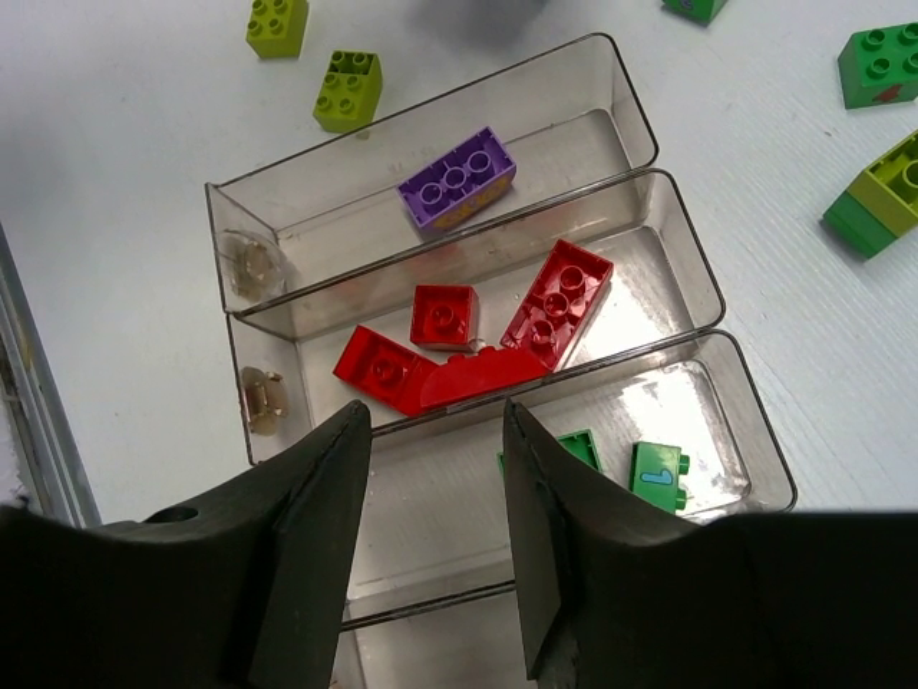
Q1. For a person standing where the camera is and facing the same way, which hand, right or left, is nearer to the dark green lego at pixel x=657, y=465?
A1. right

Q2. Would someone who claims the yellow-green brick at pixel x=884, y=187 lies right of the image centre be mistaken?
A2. no

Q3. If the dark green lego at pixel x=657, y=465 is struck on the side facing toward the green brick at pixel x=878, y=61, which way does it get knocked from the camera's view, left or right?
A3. left

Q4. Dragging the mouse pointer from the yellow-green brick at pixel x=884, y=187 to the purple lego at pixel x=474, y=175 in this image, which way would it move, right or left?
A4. left

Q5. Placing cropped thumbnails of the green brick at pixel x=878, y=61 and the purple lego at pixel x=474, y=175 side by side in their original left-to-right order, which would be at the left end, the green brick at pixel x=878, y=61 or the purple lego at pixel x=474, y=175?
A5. the purple lego

